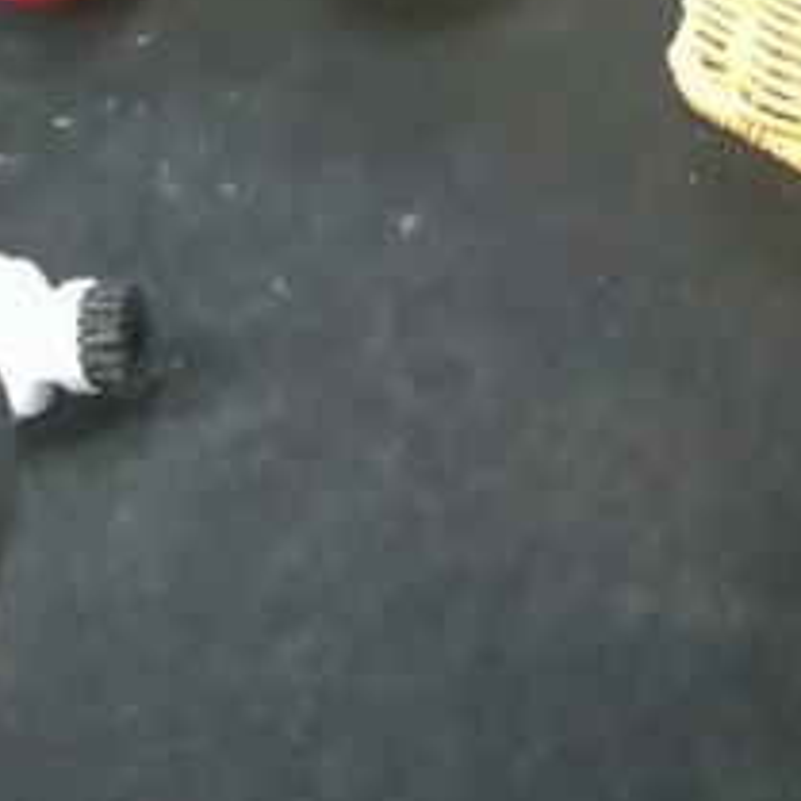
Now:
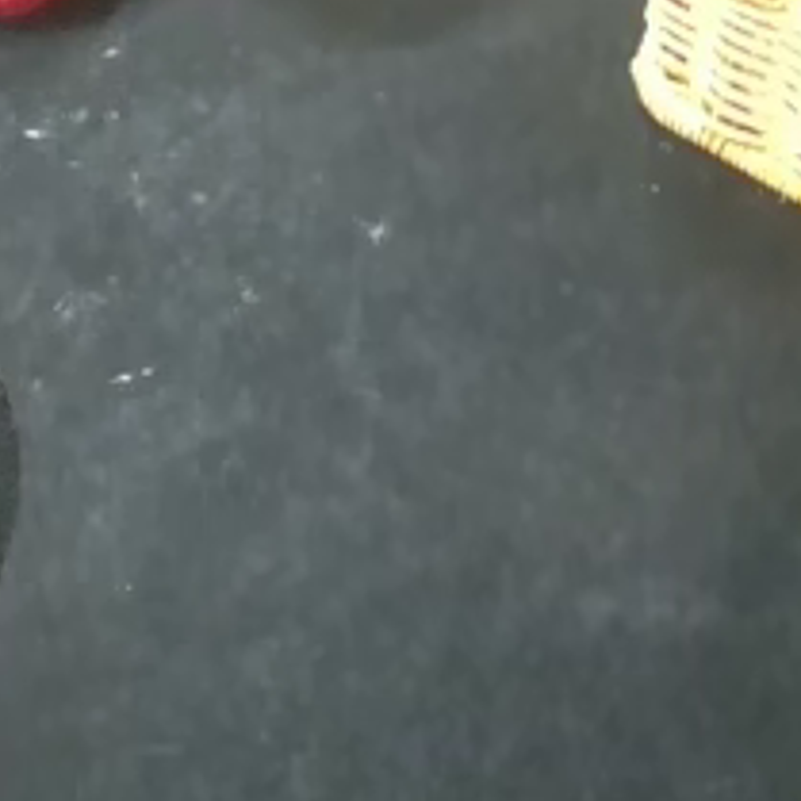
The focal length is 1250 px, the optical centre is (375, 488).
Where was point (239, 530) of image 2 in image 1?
[269, 524]
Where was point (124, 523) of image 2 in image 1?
[153, 516]
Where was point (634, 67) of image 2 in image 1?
[670, 54]
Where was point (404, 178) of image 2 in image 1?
[436, 167]
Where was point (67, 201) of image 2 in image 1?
[95, 191]
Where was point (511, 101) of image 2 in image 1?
[545, 90]
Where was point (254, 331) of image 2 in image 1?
[285, 323]
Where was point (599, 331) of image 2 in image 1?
[635, 323]
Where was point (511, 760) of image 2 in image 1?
[546, 759]
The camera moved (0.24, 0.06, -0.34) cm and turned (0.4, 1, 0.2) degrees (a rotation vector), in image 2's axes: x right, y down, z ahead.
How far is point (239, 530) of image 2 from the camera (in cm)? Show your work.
In image 1: (269, 524)
Lens distortion: small
Without the rotation = (269, 524) rotated by (-0.4, -1, -0.2) degrees = (247, 533)
Parallax in x = 247 - 239 = 8 px, too small to triangulate
Depth ≈ 28.8 cm
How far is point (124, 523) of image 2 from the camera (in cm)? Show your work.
In image 1: (153, 516)
Lens distortion: small
Without the rotation = (153, 516) rotated by (-0.4, -1, -0.2) degrees = (130, 526)
Parallax in x = 130 - 124 = 6 px, too small to triangulate
Depth ≈ 29.4 cm
